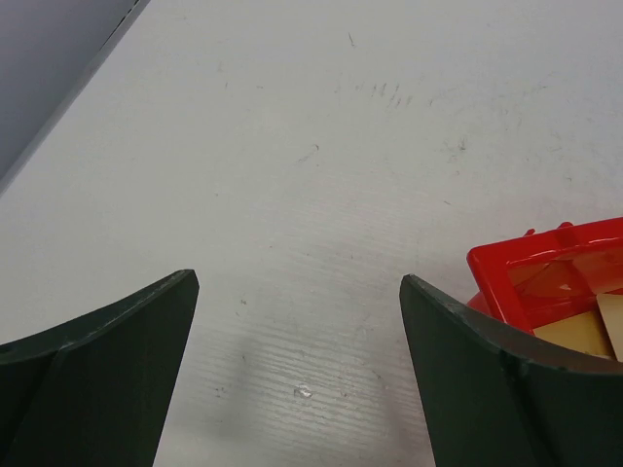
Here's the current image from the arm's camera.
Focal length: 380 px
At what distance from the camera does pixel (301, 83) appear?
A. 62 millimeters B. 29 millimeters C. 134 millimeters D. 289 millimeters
D. 289 millimeters
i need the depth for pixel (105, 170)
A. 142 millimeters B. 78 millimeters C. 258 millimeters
C. 258 millimeters
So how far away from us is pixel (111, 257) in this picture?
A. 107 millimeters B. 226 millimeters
B. 226 millimeters
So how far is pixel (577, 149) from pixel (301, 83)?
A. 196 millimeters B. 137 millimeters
A. 196 millimeters
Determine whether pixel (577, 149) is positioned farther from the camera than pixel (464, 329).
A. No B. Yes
B. Yes
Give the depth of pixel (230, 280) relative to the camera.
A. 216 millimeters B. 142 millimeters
A. 216 millimeters
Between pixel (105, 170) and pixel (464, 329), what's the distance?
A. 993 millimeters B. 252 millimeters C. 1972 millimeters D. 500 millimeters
B. 252 millimeters
